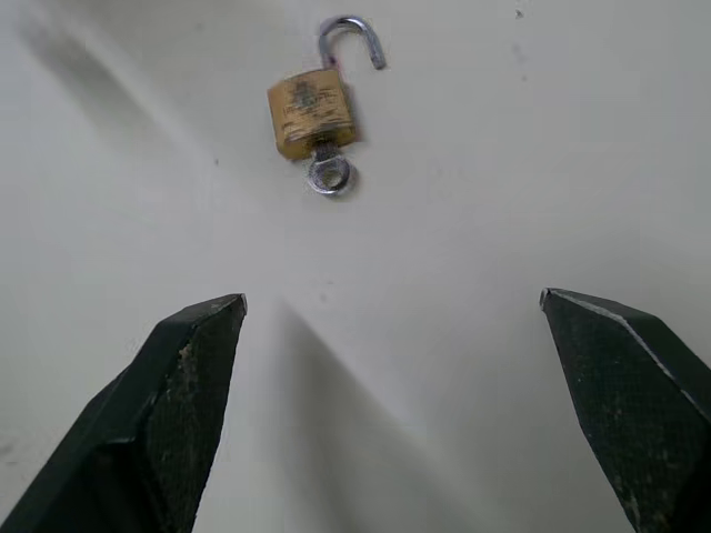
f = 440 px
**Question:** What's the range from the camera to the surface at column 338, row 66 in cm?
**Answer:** Roughly 14.0 cm.

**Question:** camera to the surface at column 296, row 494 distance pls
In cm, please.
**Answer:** Roughly 11.0 cm.

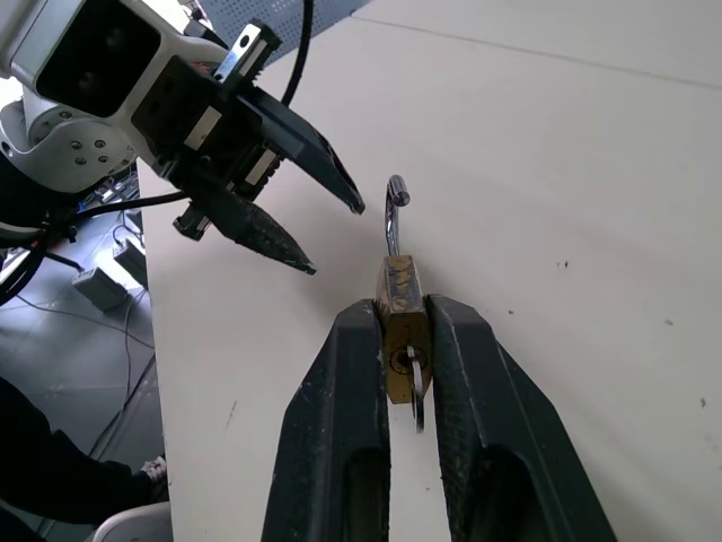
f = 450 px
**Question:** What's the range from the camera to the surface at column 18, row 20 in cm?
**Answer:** Roughly 14.3 cm.

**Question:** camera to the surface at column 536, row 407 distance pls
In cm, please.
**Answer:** Roughly 6.5 cm.

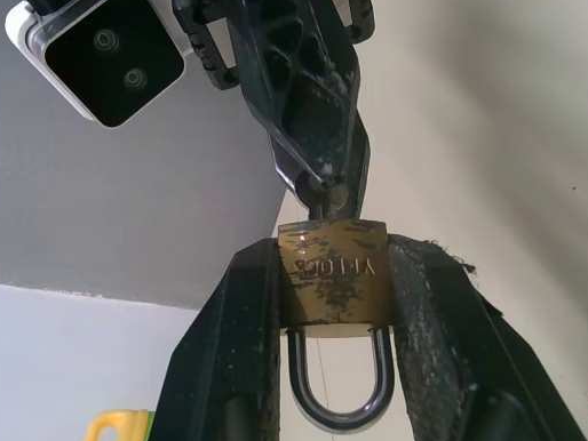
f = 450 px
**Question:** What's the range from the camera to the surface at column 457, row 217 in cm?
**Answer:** Roughly 23.8 cm.

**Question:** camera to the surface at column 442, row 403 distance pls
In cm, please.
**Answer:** Roughly 6.6 cm.

